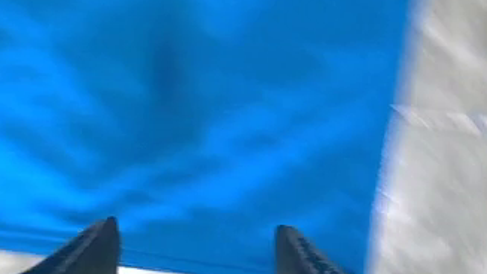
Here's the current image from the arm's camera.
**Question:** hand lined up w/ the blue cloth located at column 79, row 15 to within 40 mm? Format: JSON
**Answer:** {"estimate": false}

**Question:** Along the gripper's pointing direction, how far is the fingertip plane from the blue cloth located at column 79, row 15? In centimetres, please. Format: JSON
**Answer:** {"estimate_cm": 10.8}

